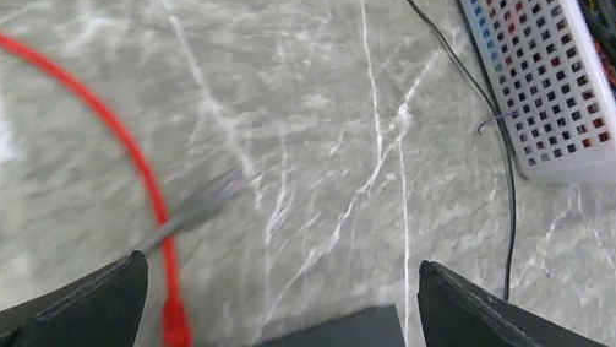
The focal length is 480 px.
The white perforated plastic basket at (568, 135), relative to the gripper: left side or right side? right
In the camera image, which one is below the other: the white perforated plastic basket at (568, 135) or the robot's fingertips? the robot's fingertips
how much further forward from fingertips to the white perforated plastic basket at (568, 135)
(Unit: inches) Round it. 8
